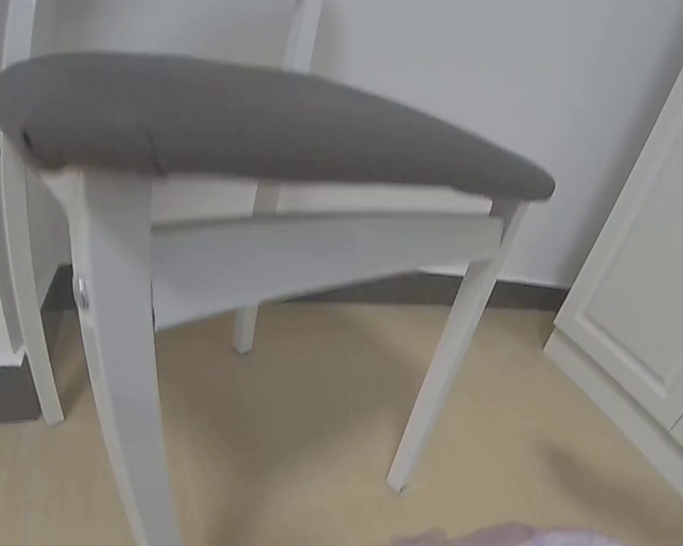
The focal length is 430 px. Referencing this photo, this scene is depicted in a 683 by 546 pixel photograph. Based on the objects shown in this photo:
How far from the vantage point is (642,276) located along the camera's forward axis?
763mm

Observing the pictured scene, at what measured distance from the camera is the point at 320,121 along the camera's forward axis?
17.9cm

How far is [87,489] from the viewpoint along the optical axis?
452mm

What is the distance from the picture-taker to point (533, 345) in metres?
1.031

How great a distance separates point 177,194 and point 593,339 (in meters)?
0.894

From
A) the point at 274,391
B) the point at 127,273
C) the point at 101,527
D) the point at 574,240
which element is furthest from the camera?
the point at 574,240

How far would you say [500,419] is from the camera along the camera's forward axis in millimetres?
722

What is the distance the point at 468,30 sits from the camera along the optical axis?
789mm

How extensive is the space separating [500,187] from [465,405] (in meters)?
0.556

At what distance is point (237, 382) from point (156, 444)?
494 mm

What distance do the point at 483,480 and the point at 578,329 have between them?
510mm

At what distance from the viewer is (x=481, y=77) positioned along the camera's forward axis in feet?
2.772

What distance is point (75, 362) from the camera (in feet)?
2.136

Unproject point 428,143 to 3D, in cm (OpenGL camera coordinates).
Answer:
(4.3, 6.9, -22.7)

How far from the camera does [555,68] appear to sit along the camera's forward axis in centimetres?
87.4

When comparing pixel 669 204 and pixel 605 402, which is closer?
pixel 669 204

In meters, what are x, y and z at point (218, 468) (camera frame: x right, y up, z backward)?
(-0.169, -0.241, -0.518)

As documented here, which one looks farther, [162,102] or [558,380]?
[558,380]

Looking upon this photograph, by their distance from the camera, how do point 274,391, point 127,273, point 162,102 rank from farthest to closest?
point 274,391, point 127,273, point 162,102

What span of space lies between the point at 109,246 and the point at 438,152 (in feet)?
0.523

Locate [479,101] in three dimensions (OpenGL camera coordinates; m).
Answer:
(0.266, 0.367, -0.870)

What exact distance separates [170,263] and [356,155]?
8.6cm

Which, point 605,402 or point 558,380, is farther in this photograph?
point 558,380
